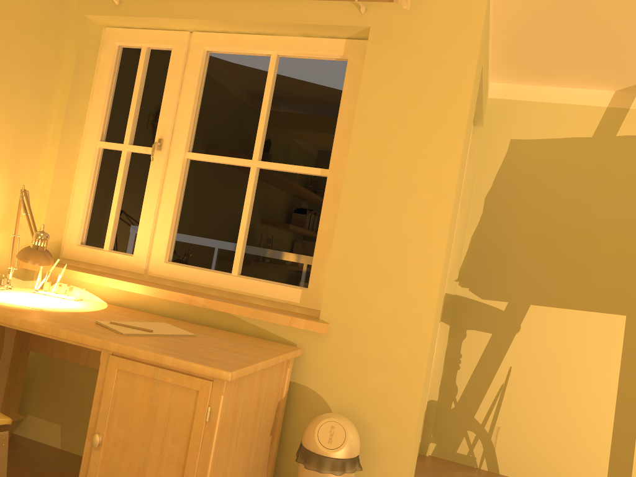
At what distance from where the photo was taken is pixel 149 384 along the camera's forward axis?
1.72 m

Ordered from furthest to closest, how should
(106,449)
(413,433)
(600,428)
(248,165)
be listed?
(600,428) → (248,165) → (413,433) → (106,449)

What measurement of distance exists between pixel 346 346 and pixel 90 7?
82.9 inches

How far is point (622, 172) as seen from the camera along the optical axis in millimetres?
3278

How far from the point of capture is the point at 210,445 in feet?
5.40

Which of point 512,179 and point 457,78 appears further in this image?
point 512,179

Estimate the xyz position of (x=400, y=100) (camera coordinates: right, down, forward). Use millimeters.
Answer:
(341, -567, 2269)

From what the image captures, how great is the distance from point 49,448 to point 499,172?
2924 millimetres

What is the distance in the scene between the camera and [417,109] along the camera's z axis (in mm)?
2246

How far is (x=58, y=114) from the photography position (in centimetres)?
277

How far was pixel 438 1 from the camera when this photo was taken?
226 centimetres

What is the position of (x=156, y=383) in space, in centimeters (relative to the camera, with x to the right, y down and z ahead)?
(-50, 45, 172)

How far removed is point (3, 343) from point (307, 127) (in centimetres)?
169

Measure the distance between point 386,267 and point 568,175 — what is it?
1763mm

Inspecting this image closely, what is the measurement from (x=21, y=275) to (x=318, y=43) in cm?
183

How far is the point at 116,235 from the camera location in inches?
110

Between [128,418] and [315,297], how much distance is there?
0.96m

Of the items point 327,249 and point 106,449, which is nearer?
point 106,449

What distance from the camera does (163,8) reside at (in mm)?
2643

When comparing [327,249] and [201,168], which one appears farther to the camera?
[201,168]

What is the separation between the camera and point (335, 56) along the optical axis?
8.24 ft

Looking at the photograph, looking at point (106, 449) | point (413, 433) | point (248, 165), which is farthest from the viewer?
point (248, 165)

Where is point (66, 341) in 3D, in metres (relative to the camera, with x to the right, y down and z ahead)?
(-0.84, 0.34, 1.83)
